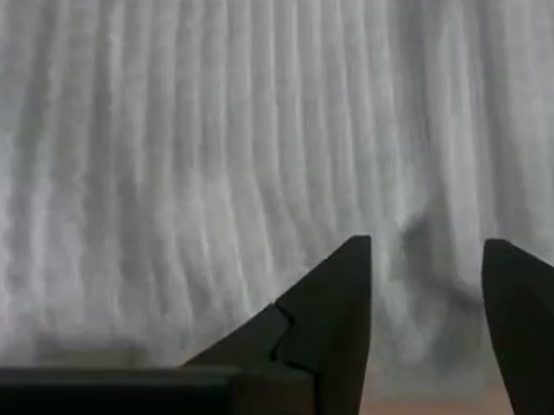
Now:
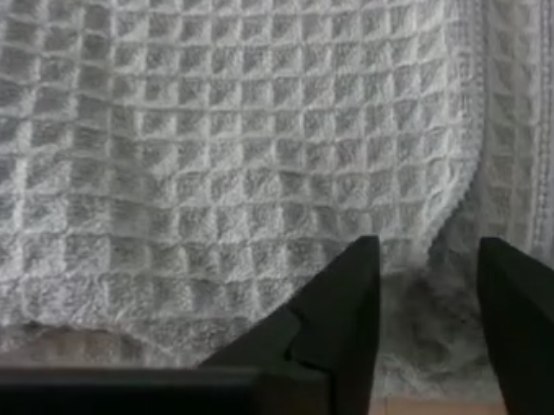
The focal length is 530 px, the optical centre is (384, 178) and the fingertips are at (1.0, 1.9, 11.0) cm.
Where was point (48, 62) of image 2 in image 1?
[60, 111]
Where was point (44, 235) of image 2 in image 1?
[58, 258]
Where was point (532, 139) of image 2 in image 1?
[470, 178]
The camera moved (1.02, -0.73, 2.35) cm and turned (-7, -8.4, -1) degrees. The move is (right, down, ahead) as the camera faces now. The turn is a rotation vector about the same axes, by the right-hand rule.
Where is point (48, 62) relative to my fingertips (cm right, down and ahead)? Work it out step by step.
In image 1: (60, 111)
Lens distortion: small
With the camera's turn undone = (60, 111) rotated by (7, 8.4, 1) degrees = (154, 47)
Disparity in x = 154 − 48 = 106 px
Pixels from centre = 154 − 384 = -230 px
Depth = (focal length × move right − pixels from centre × move ahead) ÷ disparity = (530 × 1.02 − (-230) × 2.35) ÷ 106 = (540.6 − (-540.5)) ÷ 106 = 1081.1 ÷ 106 = 10.2 cm
Right of the camera = (x − centre x) × depth ÷ focal length = (48 − 384) × 10.2 ÷ 530 = -6.5 cm
Down from the camera = (y − centre y) × depth ÷ focal length = (62 − 178) × 10.2 ÷ 530 = -2.2 cm
Offset = (right, down, depth) − fingertips = (-6.5, -2.2, 10.2) − (1.0, 1.9, 11.0) = (-7.5, -4.1, -0.8) cm
Between the fingers? no
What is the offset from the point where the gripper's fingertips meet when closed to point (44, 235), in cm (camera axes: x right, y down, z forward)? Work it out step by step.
In image 1: (58, 258)
Lens distortion: small
With the camera's turn undone = (58, 258) rotated by (7, 8.4, 1) degrees = (159, 185)
Disparity in x = 159 − 44 = 115 px
Pixels from centre = 159 − 384 = -225 px
Depth = (focal length × move right − pixels from centre × move ahead) ÷ disparity = (530 × 1.02 − (-225) × 2.35) ÷ 115 = (540.6 − (-528.75)) ÷ 115 = 1069.35 ÷ 115 = 9.3 cm
Right of the camera = (x − centre x) × depth ÷ focal length = (44 − 384) × 9.3 ÷ 530 = -6.0 cm
Down from the camera = (y − centre y) × depth ÷ focal length = (235 − 178) × 9.3 ÷ 530 = 1.0 cm
Offset = (right, down, depth) − fingertips = (-6.0, 1.0, 9.3) − (1.0, 1.9, 11.0) = (-7.0, -0.9, -1.7) cm
Between the fingers? no
